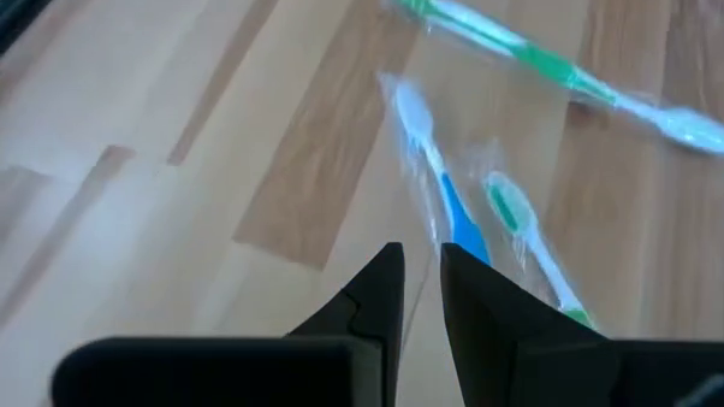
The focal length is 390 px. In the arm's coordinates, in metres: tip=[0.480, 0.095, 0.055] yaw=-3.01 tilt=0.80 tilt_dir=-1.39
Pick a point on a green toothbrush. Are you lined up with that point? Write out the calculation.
Green toothbrush: at (680, 123)
Spot straight below the gripper: (417, 297)
Gap right in the picture ≈ 0.131 m
Gap up in the picture ≈ 0.081 m
Picture right, in the arm's axes = (cos(yaw), sin(yaw)) = (cos(-3.01), sin(-3.01)) = (-0.991, -0.131)
Picture up, in the arm's axes = (-sin(yaw), cos(yaw)) = (0.131, -0.991)
Move = gap right * picture right + gap up * picture up = 0.131 * (-0.991, -0.131) + 0.081 * (0.131, -0.991) = (-0.119, -0.097) m
Target = tip + move = (0.480, 0.095) + (-0.119, -0.097) = (0.361, -0.002) m
Length of the move = sqrt((-0.119)^2 + (-0.097)^2) = 0.154 m
Lined up (within 0.02 m)? 0.154 >= 0.02, so no
